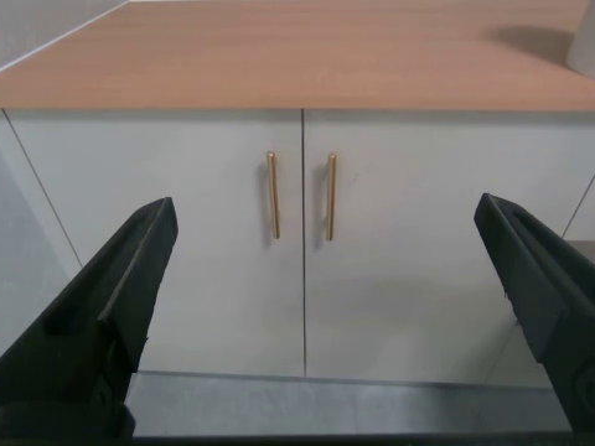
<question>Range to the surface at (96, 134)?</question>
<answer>~0.512 m</answer>
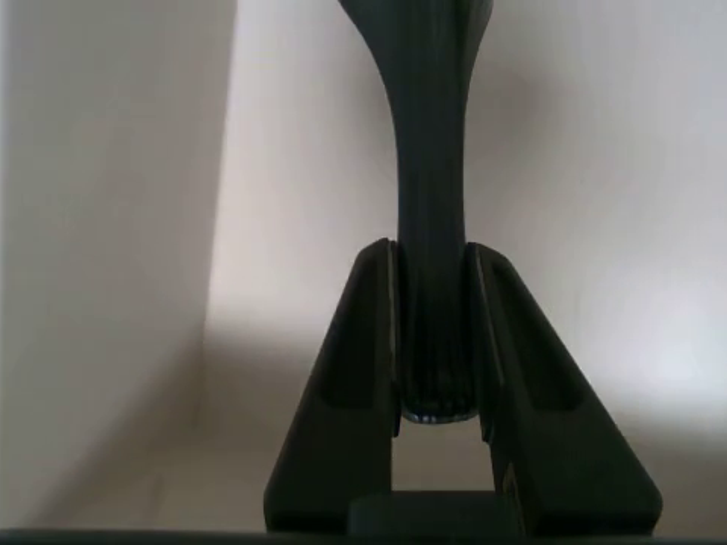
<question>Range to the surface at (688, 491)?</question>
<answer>~0.236 m</answer>
